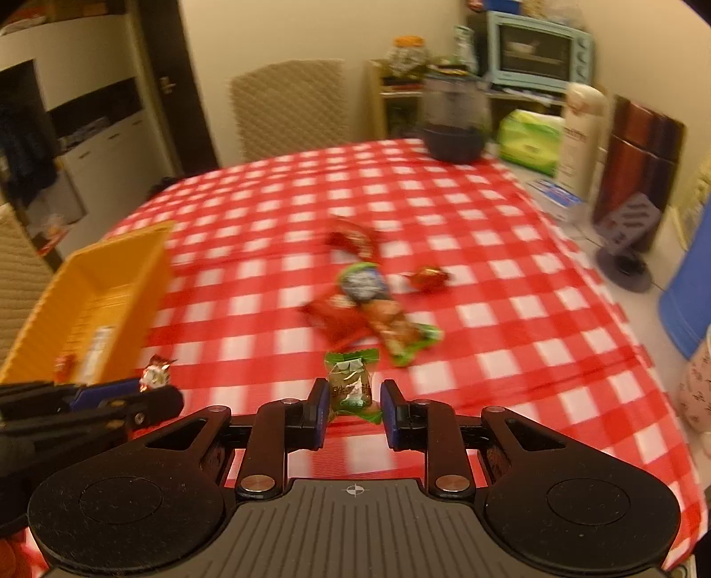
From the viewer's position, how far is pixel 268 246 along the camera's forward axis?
39.4cm

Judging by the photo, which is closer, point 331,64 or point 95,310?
point 95,310

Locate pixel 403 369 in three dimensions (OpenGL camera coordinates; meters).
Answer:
(0.038, -0.049, -0.256)

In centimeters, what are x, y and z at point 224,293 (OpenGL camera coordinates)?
(-14.4, 1.5, -34.6)

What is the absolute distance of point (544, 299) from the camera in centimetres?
28.8

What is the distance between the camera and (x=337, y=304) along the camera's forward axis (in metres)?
0.282

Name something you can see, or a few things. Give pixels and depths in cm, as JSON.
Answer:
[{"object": "green-wrapped candy", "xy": [351, 387], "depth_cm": 13.8}]

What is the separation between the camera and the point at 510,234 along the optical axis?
36.0cm

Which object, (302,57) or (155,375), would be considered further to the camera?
(302,57)

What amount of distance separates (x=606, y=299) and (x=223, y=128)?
1544 millimetres

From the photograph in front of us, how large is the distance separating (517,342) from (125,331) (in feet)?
1.149

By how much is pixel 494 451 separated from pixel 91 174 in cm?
270.9

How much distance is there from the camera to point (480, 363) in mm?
250

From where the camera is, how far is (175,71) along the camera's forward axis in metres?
2.160

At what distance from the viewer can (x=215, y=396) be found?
0.254m

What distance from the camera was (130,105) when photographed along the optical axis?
2.074m

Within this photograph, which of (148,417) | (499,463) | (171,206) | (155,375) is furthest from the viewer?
(171,206)

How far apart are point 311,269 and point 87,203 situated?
2.370 meters
